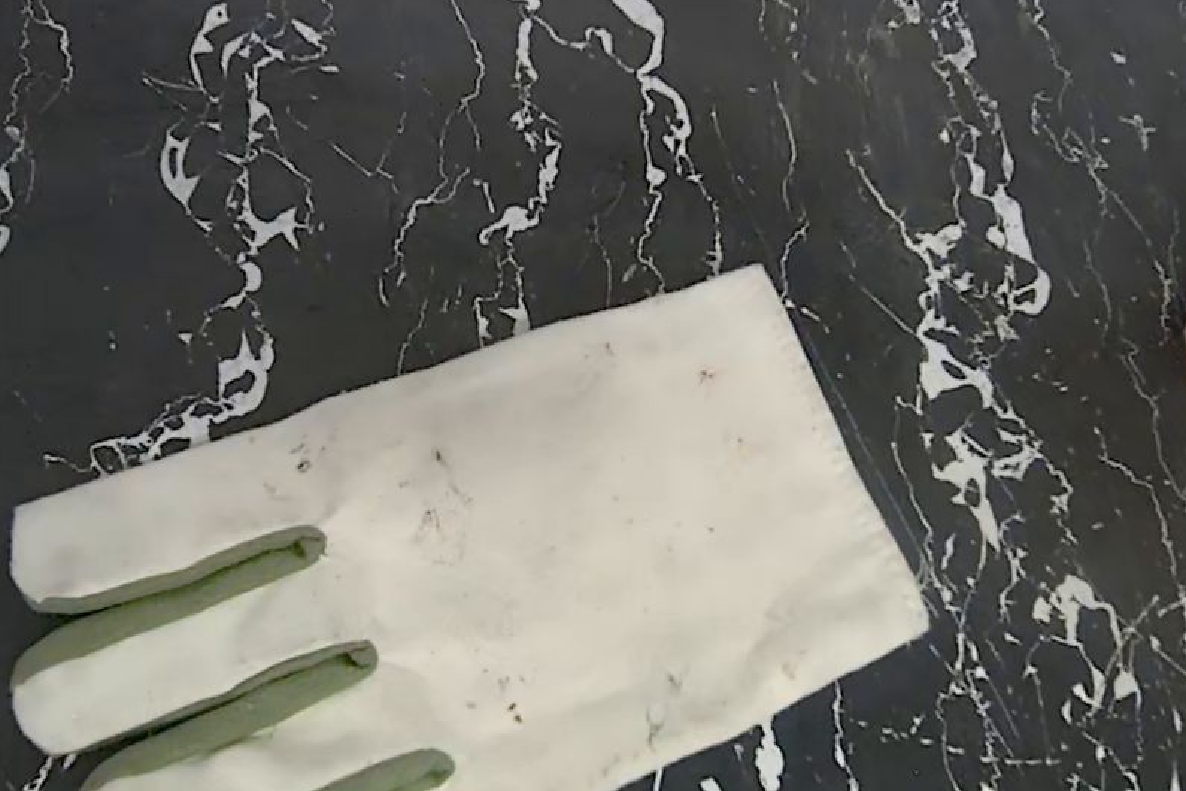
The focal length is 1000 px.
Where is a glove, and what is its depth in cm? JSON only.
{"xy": [473, 602], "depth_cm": 29.6}
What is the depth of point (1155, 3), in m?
0.44
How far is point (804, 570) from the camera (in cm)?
32.0
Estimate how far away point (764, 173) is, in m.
0.38
